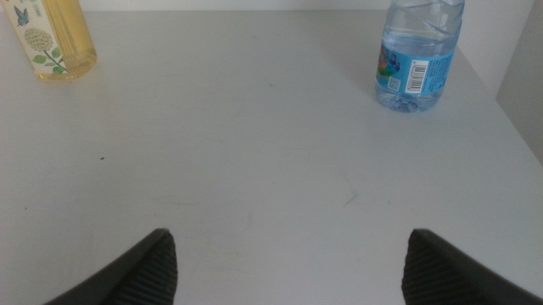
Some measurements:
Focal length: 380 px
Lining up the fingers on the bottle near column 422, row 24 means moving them 117 millimetres right and 59 millimetres up.
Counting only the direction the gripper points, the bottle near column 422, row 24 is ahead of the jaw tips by 234 millimetres.
